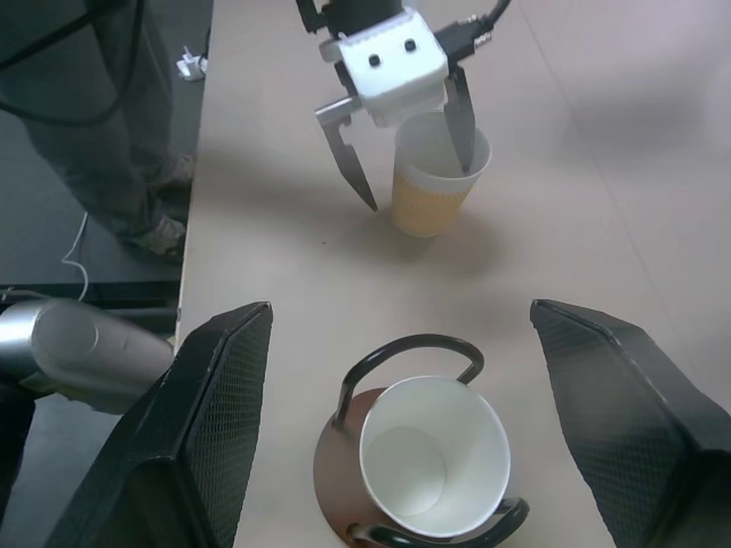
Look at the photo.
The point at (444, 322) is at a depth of 0.350 metres.
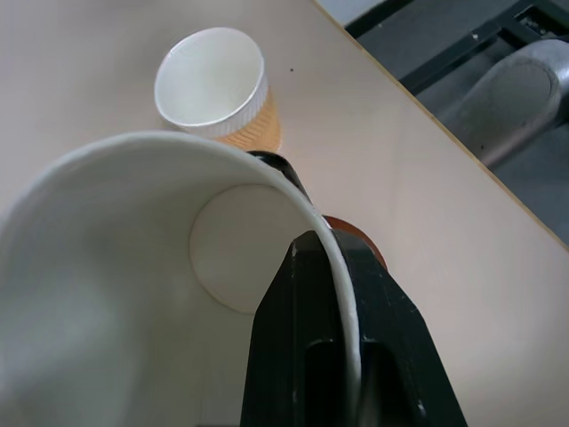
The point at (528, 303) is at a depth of 0.219 metres.
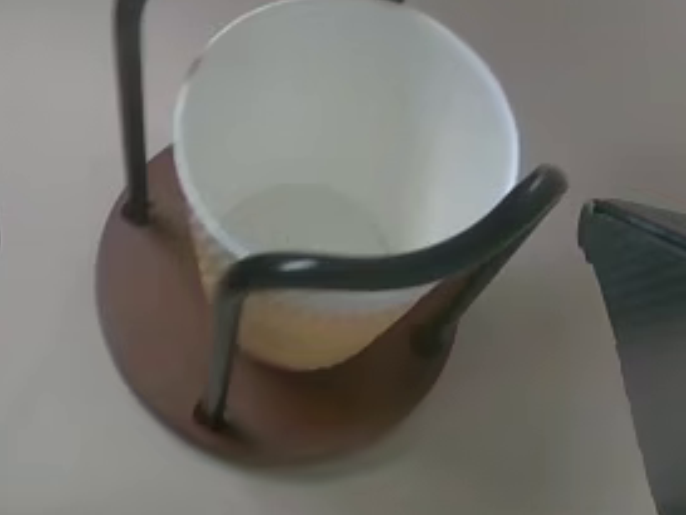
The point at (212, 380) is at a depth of 0.258 metres.
